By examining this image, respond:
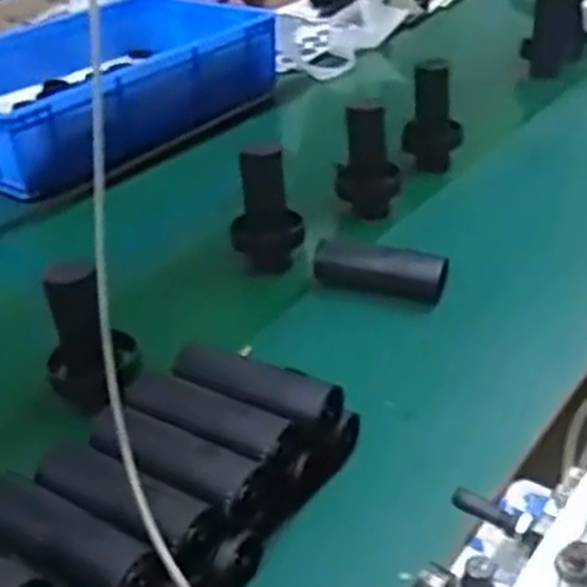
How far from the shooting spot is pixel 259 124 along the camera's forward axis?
1.715 meters

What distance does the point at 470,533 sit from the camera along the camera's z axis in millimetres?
758

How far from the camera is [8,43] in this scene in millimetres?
1732

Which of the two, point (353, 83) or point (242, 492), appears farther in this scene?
point (353, 83)

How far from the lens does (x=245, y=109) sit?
1713 mm

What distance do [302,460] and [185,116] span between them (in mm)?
1019

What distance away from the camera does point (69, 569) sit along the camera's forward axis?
62.8 centimetres

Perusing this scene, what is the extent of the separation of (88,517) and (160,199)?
0.895 m

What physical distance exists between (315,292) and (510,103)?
921 millimetres

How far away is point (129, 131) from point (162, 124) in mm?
104

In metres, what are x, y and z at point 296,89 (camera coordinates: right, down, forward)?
(0.005, -0.415, 1.769)

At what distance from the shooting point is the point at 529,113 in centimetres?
178.9

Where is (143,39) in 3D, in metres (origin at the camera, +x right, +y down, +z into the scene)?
(-0.315, -0.530, 1.825)

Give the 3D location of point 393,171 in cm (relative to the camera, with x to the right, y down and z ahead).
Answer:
(14.5, -17.5, 124.9)

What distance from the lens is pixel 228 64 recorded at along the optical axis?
5.454 feet

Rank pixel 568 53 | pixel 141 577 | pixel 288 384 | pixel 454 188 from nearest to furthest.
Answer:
pixel 141 577 < pixel 288 384 < pixel 454 188 < pixel 568 53

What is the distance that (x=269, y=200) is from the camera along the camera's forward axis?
3.660 feet

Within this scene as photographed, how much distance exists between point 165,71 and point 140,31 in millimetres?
344

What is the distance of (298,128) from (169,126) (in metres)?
0.317

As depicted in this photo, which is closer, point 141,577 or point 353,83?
point 141,577

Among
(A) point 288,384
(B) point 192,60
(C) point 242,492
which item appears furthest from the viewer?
(B) point 192,60

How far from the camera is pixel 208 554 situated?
0.660 meters

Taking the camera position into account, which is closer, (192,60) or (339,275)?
(339,275)
